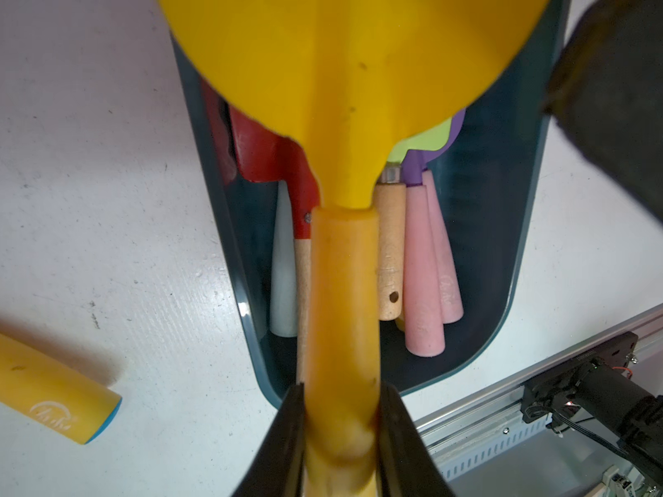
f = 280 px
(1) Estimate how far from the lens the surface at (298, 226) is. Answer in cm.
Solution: approx. 14.7 cm
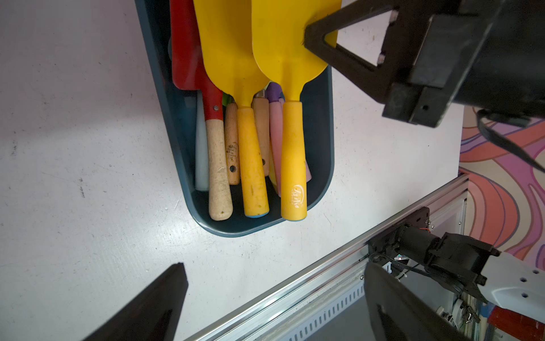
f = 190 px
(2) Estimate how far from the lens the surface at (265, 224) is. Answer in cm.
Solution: approx. 19.5 cm
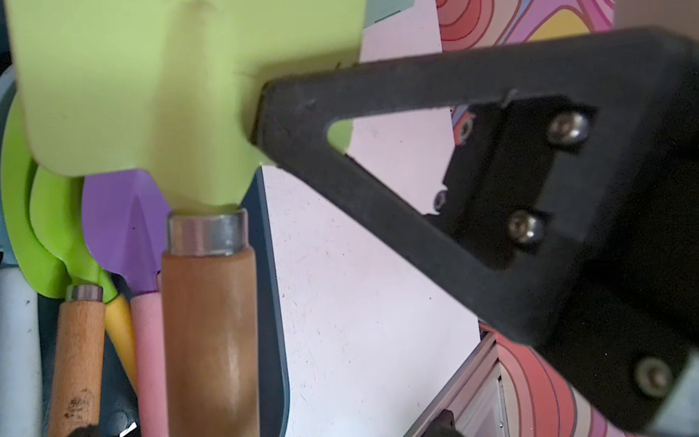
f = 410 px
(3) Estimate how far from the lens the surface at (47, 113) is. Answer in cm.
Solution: approx. 7.5 cm
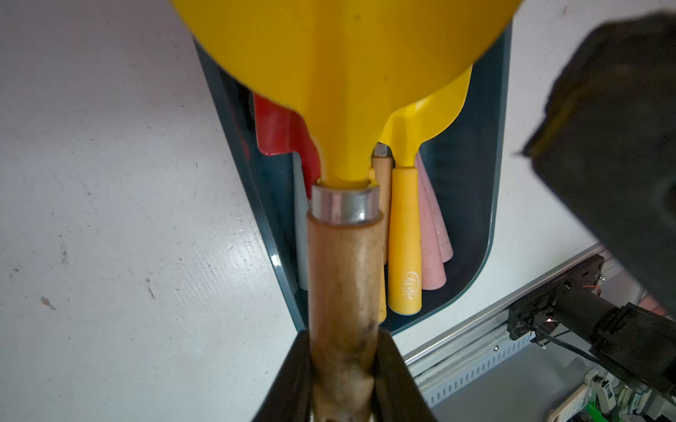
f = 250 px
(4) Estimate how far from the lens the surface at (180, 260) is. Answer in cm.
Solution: approx. 18.4 cm
